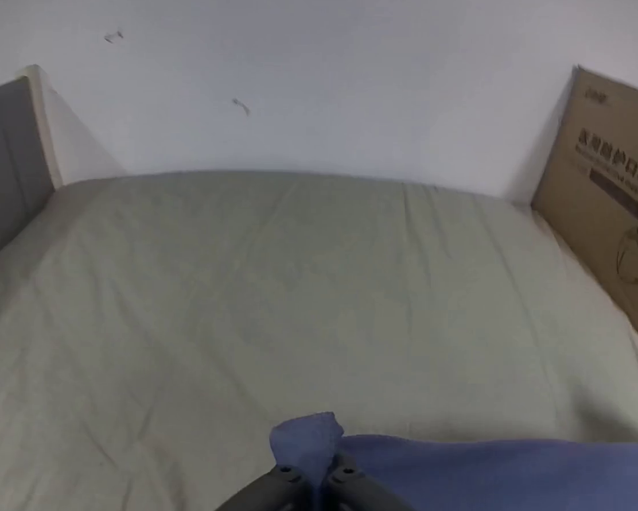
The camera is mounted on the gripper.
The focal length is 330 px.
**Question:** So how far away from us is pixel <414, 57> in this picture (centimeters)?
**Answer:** 72.9 centimeters.

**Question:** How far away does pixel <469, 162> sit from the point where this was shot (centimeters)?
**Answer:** 90.4 centimeters.

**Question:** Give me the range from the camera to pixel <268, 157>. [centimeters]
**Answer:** 87.7 centimeters.

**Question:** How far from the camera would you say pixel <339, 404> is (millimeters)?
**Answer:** 330 millimeters.

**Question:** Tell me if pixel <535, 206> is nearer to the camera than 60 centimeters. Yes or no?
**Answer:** No.

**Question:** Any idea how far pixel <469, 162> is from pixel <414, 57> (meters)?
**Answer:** 0.353 meters.

